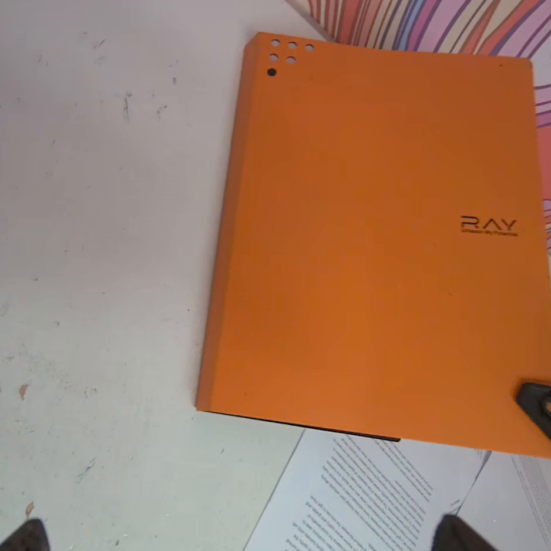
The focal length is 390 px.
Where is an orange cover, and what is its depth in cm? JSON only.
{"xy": [380, 323], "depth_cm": 28.3}
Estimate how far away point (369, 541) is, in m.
0.358
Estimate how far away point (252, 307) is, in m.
0.286
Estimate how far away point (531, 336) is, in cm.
27.7
